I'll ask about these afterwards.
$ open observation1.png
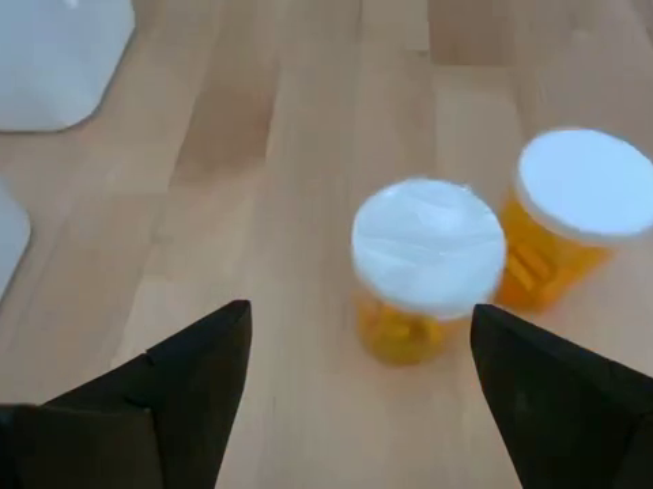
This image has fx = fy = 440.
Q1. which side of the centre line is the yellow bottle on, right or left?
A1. right

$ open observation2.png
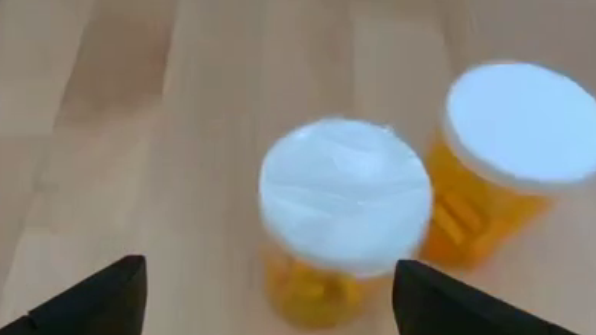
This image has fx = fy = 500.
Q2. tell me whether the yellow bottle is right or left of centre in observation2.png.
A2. right

